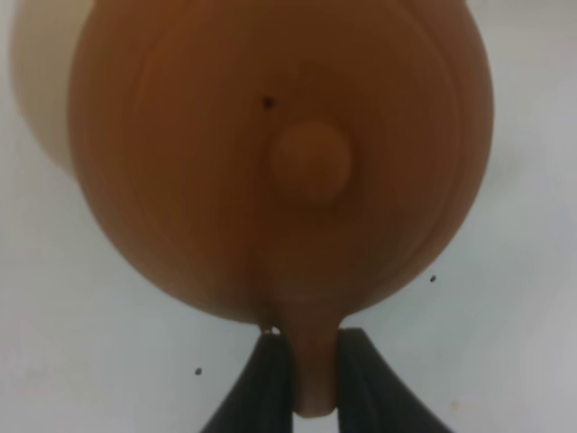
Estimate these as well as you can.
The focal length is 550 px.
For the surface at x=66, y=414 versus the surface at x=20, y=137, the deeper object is the surface at x=66, y=414.
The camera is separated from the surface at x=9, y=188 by 23 centimeters.
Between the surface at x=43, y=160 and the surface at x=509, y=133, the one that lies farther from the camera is the surface at x=509, y=133.
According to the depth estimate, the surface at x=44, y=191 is 24 centimeters from the camera.
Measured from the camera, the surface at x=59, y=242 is 24 centimeters away.
